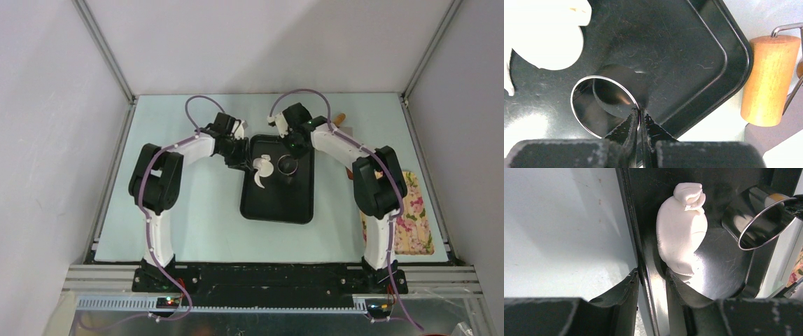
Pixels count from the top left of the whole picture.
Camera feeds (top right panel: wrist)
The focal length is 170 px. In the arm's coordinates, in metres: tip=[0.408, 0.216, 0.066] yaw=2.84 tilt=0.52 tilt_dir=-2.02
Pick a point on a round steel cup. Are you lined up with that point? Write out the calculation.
Round steel cup: at (604, 105)
Where the gripper would land: (636, 90)
Error right in the picture: about -0.036 m
Error up in the picture: about -0.009 m
Picture right, in the arm's axes = (cos(yaw), sin(yaw)) = (cos(2.84), sin(2.84)) = (-0.955, 0.297)
Picture up, in the arm's axes = (-sin(yaw), cos(yaw)) = (-0.297, -0.955)
Move = error right * picture right + error up * picture up = -0.036 * (-0.955, 0.297) + (-0.009) * (-0.297, -0.955) = (0.037, -0.002) m
Target = tip + move = (0.408, 0.216) + (0.037, -0.002) = (0.445, 0.214) m
Distance to move = sqrt(0.037^2 + (-0.002)^2) = 0.037 m
Lined up (within 0.02 m)? 0.037 >= 0.02, so no
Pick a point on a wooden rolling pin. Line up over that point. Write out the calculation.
Wooden rolling pin: at (771, 78)
Where the gripper would land: (636, 90)
Error right in the picture: about 0.130 m
Error up in the picture: about 0.025 m
Picture right, in the arm's axes = (cos(yaw), sin(yaw)) = (cos(2.84), sin(2.84)) = (-0.955, 0.297)
Picture up, in the arm's axes = (-sin(yaw), cos(yaw)) = (-0.297, -0.955)
Move = error right * picture right + error up * picture up = 0.130 * (-0.955, 0.297) + 0.025 * (-0.297, -0.955) = (-0.132, 0.015) m
Target = tip + move = (0.408, 0.216) + (-0.132, 0.015) = (0.276, 0.231) m
Distance to move = sqrt((-0.132)^2 + 0.015^2) = 0.133 m
Lined up already (within 0.02 m)? 0.133 >= 0.02, so no
